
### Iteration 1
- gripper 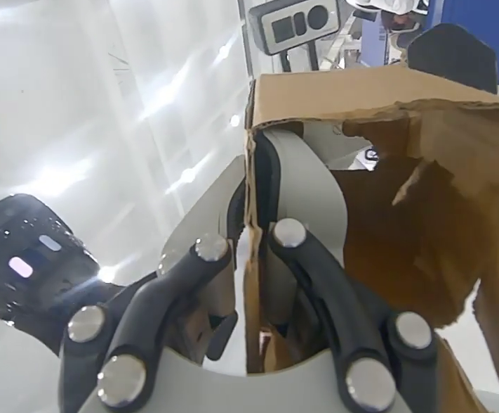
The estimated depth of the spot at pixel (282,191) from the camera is 0.1 metres.
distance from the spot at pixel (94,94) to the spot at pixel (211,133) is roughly 2.1 metres
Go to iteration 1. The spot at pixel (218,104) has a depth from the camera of 5.4 metres.

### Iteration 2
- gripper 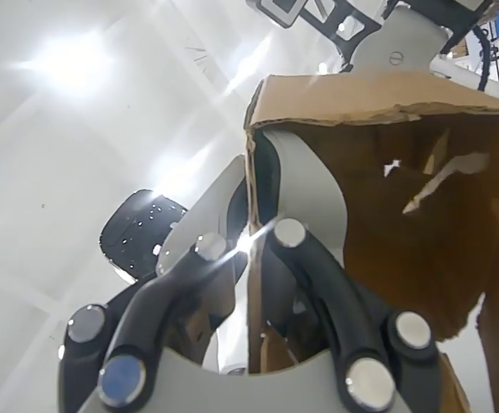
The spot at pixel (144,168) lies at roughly 4.0 metres from the camera.
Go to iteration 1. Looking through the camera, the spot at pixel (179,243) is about 0.1 metres away.
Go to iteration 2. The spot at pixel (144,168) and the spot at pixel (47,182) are 1.1 metres apart.
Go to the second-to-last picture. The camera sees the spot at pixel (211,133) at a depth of 5.4 metres.
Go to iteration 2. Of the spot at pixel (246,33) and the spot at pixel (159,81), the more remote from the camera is the spot at pixel (246,33).
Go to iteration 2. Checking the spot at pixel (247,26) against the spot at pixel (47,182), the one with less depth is the spot at pixel (47,182).
